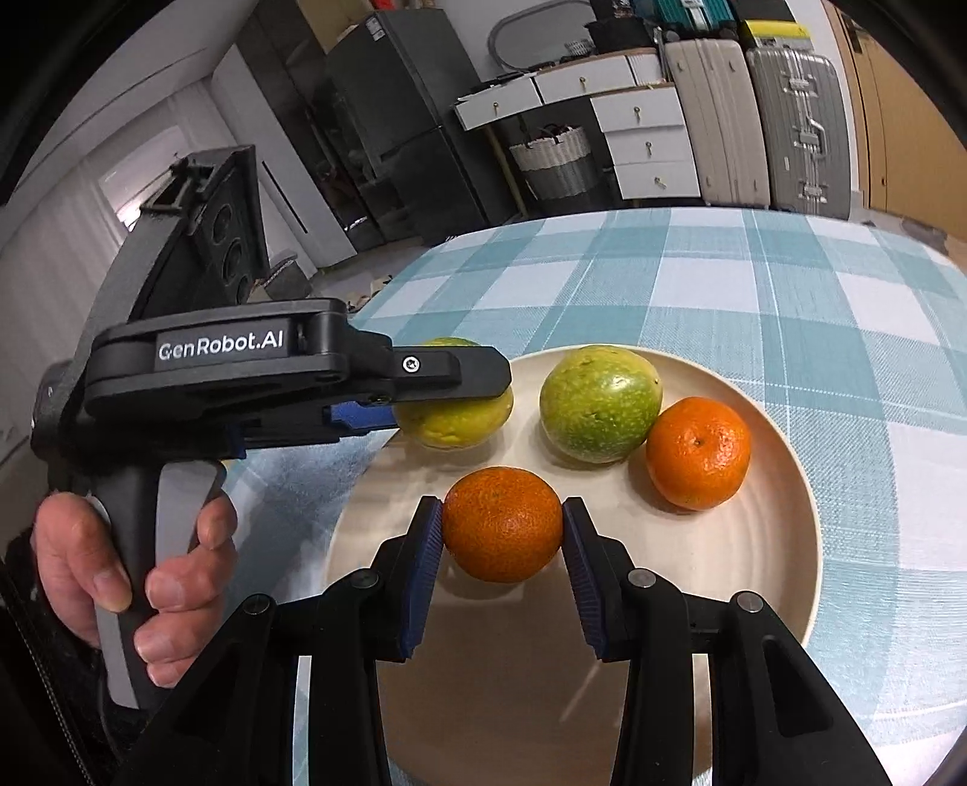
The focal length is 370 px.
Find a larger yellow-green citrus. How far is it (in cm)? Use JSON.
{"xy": [438, 424], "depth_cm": 14.1}
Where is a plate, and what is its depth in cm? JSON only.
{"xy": [505, 697], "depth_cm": 10.9}
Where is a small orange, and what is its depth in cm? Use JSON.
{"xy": [700, 443], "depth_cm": 11.5}
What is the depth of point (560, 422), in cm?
14.4
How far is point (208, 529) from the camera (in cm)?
9.1
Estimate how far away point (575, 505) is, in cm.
11.5
